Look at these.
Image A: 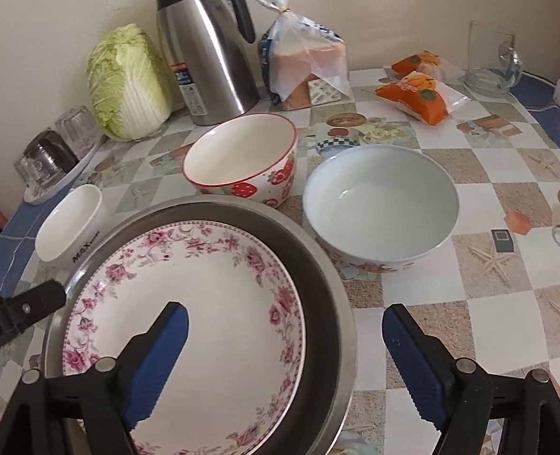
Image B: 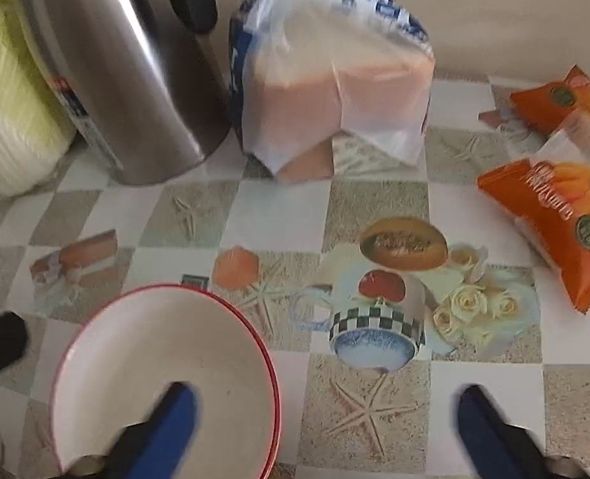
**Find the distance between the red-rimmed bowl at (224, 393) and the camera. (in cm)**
20 cm.

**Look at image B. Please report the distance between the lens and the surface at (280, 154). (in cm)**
23 cm.

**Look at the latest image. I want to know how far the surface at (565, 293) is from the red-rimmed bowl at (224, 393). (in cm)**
21 cm.

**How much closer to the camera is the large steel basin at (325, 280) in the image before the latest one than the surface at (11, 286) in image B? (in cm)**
12 cm.

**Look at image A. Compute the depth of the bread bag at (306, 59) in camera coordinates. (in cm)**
34 cm.

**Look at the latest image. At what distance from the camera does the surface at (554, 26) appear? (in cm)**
26 cm.

